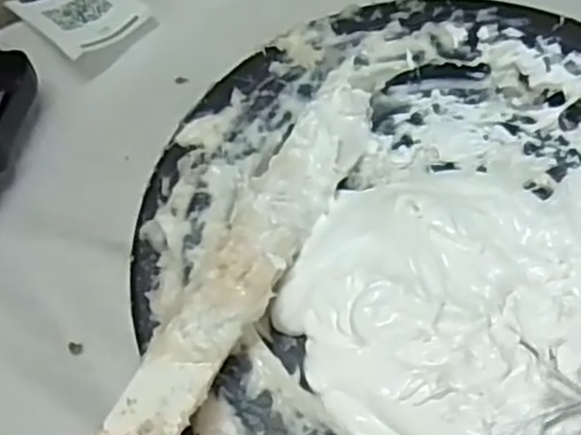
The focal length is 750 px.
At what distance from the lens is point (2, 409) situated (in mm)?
344

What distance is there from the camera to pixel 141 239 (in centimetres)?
33.0

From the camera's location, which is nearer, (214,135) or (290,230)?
(290,230)

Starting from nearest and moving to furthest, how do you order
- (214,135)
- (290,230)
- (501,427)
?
(501,427), (290,230), (214,135)

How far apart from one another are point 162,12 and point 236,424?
0.819ft

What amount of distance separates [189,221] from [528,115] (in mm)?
168

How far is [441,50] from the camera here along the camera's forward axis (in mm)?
366

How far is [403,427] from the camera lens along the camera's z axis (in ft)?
0.898

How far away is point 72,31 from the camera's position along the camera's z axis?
0.436 m

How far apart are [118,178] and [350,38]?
133 mm

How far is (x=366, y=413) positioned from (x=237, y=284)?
71mm

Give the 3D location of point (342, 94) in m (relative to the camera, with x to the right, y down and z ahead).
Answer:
(0.025, -0.056, 0.351)

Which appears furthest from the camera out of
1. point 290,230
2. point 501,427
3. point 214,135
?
point 214,135

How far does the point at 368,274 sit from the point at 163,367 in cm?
8.6

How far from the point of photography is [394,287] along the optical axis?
0.968 feet

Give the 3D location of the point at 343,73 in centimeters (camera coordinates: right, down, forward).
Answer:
(2.7, -6.8, 36.3)

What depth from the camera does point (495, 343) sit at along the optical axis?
0.278 metres

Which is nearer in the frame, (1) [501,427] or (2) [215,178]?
(1) [501,427]

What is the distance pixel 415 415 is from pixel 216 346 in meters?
0.078

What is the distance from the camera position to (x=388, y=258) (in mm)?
303

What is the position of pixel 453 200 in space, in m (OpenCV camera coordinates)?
(0.071, -0.007, 0.318)

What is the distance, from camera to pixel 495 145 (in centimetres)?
35.1

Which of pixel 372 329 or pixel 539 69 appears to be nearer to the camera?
pixel 372 329
